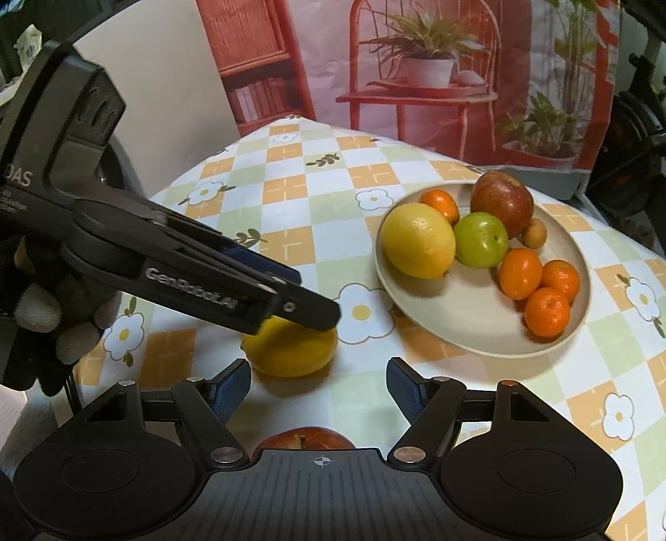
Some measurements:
Query: How far into the scene is the point at (485, 385), counting from the camera?
(A) 10.8 cm (B) 18.3 cm
Result: (B) 18.3 cm
Query: Say which is more distant from the camera: the point at (449, 425) or the tiny brown fruit at (534, 233).
(A) the tiny brown fruit at (534, 233) (B) the point at (449, 425)
Result: (A) the tiny brown fruit at (534, 233)
Query: quick check: the point at (556, 263) or the point at (308, 85) closer to cam?
(A) the point at (556, 263) (B) the point at (308, 85)
Result: (A) the point at (556, 263)
Query: What's the distance between the tiny brown fruit at (534, 233) and the point at (449, 425)?
(A) 14.4 cm (B) 5.0 cm (C) 8.5 cm (D) 24.4 cm
Result: (D) 24.4 cm
